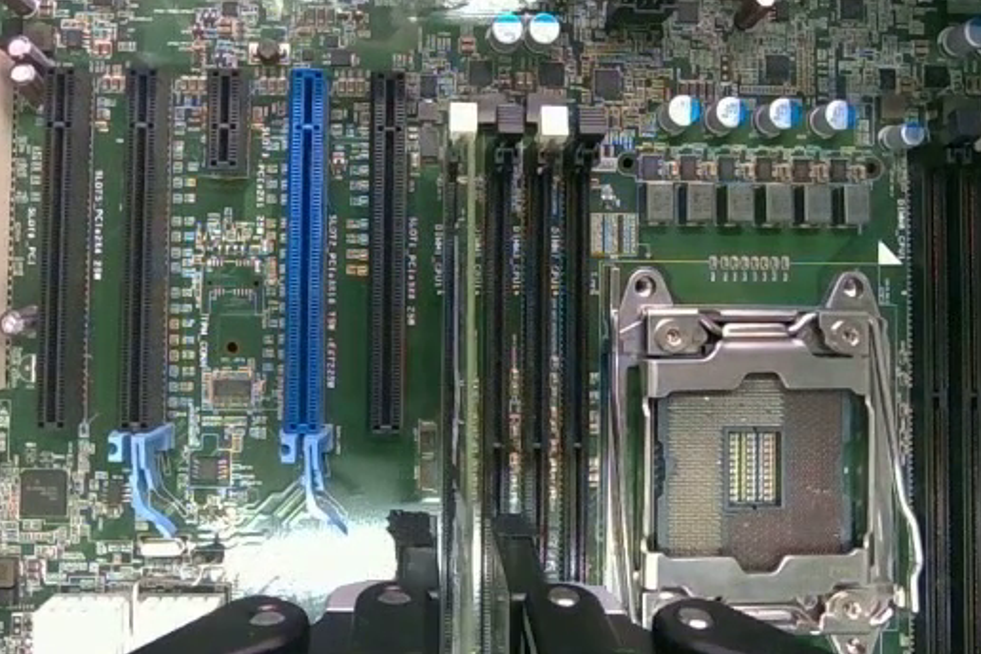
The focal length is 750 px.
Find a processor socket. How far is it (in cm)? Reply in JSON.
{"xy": [753, 449], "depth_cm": 19.5}
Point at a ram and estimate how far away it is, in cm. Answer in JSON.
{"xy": [468, 365], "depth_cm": 19.5}
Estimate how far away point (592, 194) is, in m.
0.199
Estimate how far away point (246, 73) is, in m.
0.196
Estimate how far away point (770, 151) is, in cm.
20.0
